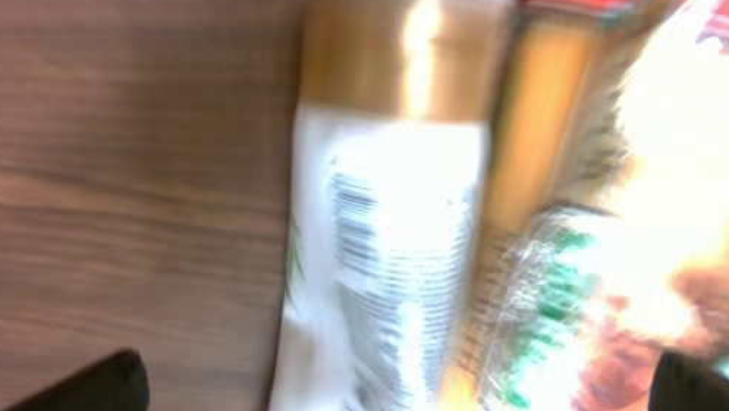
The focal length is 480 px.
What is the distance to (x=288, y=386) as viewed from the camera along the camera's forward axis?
0.512 feet

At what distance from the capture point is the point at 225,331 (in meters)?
0.170

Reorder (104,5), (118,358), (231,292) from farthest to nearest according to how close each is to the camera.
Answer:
(231,292), (104,5), (118,358)

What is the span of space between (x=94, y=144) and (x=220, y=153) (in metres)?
0.037

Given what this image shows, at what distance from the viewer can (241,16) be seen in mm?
134

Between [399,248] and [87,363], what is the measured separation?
0.432ft

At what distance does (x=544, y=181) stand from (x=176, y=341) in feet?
0.445

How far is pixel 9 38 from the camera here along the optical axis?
13.7 cm

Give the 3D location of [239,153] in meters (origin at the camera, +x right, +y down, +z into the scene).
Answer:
(-0.038, -0.016, 0.147)

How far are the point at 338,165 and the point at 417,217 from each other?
2.3 centimetres

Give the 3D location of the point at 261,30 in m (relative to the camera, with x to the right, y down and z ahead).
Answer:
(-0.028, -0.049, 0.135)

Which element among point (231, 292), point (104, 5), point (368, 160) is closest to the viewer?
point (368, 160)

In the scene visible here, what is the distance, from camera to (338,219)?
119mm

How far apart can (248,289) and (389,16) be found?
104 mm

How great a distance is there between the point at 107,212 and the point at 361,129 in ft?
0.312

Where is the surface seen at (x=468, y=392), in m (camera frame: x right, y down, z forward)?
(0.033, 0.059, 0.148)

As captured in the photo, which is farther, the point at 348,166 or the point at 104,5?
the point at 104,5

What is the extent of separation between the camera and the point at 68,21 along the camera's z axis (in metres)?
0.135

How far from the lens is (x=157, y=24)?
135 mm

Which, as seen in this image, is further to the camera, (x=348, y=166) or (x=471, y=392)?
(x=471, y=392)

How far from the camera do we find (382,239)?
0.384 feet

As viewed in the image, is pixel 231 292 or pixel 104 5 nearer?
pixel 104 5

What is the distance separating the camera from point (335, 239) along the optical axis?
0.123 meters
